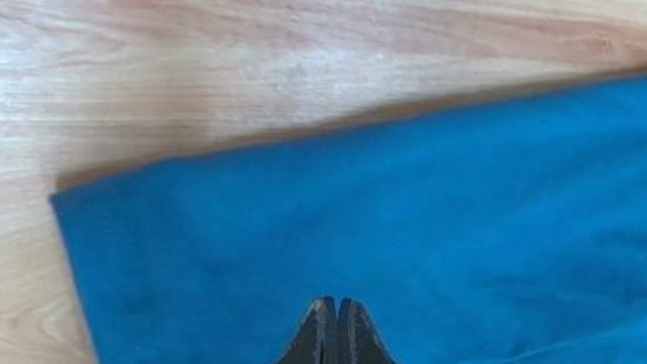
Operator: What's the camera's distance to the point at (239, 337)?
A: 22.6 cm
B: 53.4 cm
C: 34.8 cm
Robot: A
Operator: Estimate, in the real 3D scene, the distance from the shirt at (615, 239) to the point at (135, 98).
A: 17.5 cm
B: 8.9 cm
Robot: A
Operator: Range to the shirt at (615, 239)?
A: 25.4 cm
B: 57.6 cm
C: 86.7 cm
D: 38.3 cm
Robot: A
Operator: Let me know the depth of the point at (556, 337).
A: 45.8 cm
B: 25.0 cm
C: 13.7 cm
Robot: B
